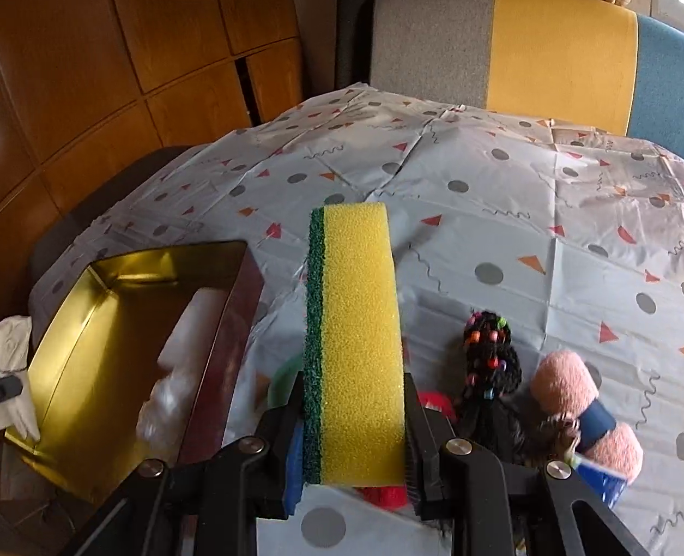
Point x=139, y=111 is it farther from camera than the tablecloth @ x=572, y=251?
yes
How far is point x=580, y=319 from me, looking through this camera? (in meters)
0.267 m
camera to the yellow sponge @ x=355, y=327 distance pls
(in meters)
0.101 m
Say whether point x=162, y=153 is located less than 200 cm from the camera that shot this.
yes
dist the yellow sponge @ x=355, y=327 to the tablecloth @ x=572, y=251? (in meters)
0.355 m
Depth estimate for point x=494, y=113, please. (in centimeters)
70.1 cm
